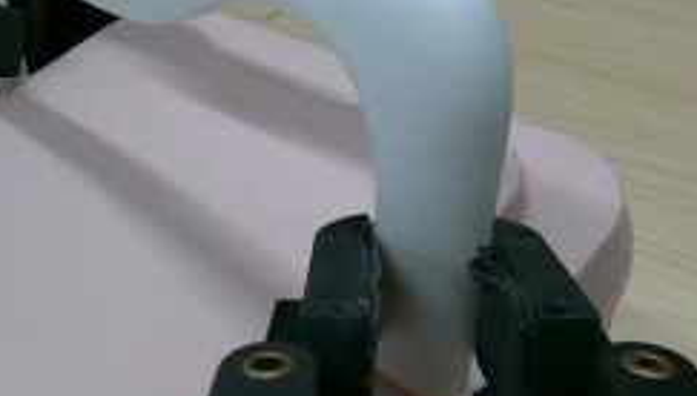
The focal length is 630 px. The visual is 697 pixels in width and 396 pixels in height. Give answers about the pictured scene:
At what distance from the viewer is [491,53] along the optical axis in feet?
0.27

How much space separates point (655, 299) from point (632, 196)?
67mm

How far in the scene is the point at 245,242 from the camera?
5.80 inches

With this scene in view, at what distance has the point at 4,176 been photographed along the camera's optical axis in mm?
186

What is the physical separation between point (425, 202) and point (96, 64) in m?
0.19

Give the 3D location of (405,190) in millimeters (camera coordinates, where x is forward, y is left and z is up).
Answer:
(85, -8, 1)

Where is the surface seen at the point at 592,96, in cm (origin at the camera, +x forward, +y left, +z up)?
(38.7, -15.3, 6.4)

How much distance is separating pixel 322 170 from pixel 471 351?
8.7 cm

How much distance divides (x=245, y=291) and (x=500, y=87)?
6.9 cm

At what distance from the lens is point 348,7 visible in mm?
81

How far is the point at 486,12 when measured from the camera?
8.0 cm

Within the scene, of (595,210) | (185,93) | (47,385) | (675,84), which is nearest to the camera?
(47,385)

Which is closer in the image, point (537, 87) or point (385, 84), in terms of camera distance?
point (385, 84)

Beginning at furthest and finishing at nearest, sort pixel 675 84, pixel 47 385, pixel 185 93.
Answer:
pixel 675 84, pixel 185 93, pixel 47 385

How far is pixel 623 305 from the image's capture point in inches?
11.06

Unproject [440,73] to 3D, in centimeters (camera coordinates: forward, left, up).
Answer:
(8.0, -1.2, 1.6)

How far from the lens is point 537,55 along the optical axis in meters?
0.43

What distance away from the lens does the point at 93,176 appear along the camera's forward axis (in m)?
0.18

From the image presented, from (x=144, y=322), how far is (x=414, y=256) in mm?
63

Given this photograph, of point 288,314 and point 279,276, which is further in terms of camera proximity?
point 279,276

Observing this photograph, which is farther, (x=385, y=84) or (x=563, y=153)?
(x=563, y=153)

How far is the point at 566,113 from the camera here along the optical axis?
381mm

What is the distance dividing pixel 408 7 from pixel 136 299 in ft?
0.28
